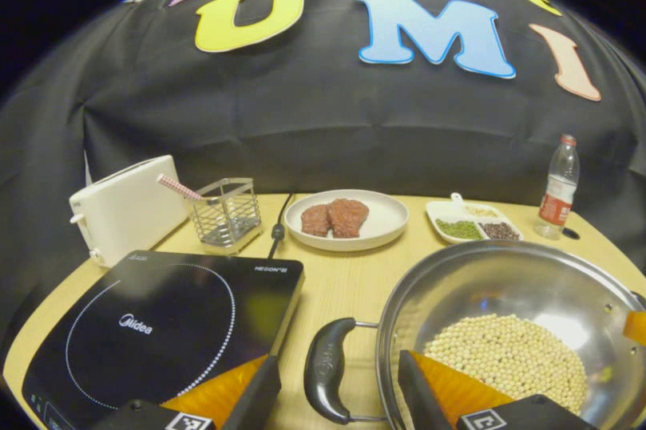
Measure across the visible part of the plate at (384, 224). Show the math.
True size ≈ 21.3 cm
Edge pixels: (283, 220), (407, 220)
Size in pixels = 407 - 283 = 124 px
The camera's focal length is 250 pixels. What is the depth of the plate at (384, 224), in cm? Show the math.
Distance from the camera = focal length × true size / size in pixels = 250 × 21.3 / 124 = 42.9 cm
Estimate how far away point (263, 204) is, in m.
0.541
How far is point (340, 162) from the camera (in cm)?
52.4
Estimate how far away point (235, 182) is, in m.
0.403
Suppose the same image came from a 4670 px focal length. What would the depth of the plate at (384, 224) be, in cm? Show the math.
Distance from the camera = focal length × true size / size in pixels = 4670 × 21.3 / 124 = 802.2 cm
